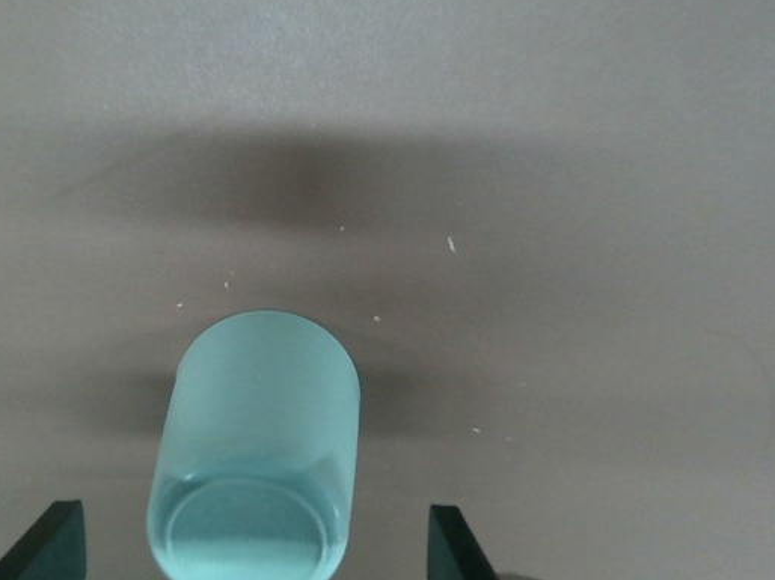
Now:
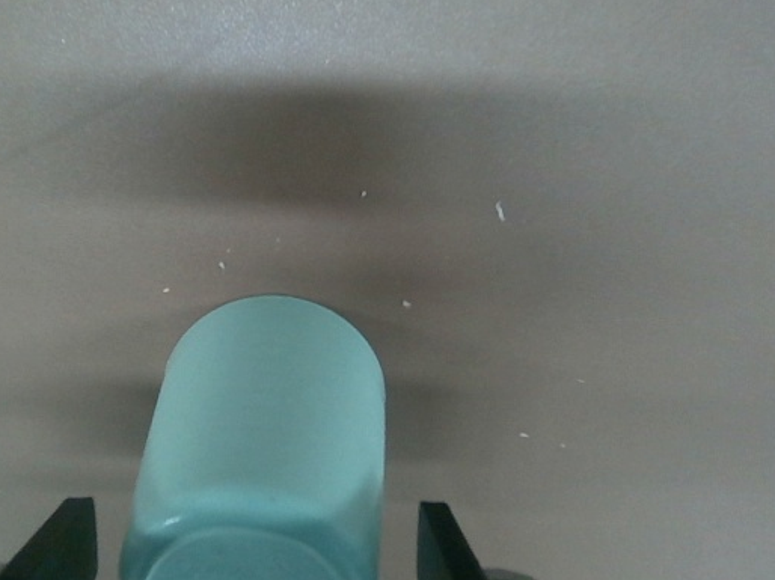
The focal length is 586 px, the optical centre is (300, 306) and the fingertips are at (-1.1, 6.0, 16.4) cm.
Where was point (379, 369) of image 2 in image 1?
[354, 370]
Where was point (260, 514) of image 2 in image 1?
[258, 468]
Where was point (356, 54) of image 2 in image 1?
[336, 120]
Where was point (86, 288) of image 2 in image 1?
[113, 302]
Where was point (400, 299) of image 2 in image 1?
[371, 314]
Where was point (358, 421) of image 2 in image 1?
[335, 407]
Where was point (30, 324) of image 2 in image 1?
[64, 332]
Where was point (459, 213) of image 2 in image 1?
[418, 244]
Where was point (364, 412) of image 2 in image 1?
[340, 401]
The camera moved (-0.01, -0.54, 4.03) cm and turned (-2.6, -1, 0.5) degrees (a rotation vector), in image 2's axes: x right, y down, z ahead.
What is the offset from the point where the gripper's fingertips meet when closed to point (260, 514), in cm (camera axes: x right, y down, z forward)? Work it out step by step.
In image 1: (258, 468)
Lens distortion: small
Corrected for the turn = (258, 468) rotated by (2.6, 1, -0.5) degrees = (270, 440)
Disparity in y = 440 - 514 = -74 px
Pixels from centre = 440 - 306 = 134 px
Depth = (focal length * move down - pixels from centre * move ahead) / disparity = (586 * (-0.54) - 134 * 4.03) / (-74) = (-316.44 - 540.02) / (-74) = -856.46 / (-74) = 11.6 cm
Right of the camera = (x - centre x) * depth / focal length = (260 - 300) * 11.6 / 586 = -0.8 cm
Down from the camera = (y - centre y) * depth / focal length = (514 - 306) * 11.6 / 586 = 4.1 cm
From the fingertips = (right, down, depth) - fingertips = (-0.8, 4.1, 11.6) - (-1.1, 6.0, 16.4) = (0.3, -1.9, -4.8) cm
If I closed now, would that point be between the fingertips? no
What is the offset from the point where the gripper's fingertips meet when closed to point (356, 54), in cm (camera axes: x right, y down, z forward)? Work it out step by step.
In image 1: (336, 120)
Lens distortion: small
Corrected for the turn = (336, 120) rotated by (2.6, 1, -0.5) degrees = (345, 90)
Disparity in y = 90 - 54 = 36 px
Pixels from centre = 90 - 306 = -216 px
Depth = (focal length * move down - pixels from centre * move ahead) / disparity = (586 * (-0.54) - (-216) * 4.03) / 36 = (-316.44 - (-870.48)) / 36 = 554.04 / 36 = 15.4 cm
Right of the camera = (x - centre x) * depth / focal length = (356 - 300) * 15.4 / 586 = 1.5 cm
Down from the camera = (y - centre y) * depth / focal length = (54 - 306) * 15.4 / 586 = -6.6 cm
From the fingertips = (right, down, depth) - fingertips = (1.5, -6.6, 15.4) - (-1.1, 6.0, 16.4) = (2.6, -12.6, -1.0) cm
If I closed now, would that point be between the fingertips? no
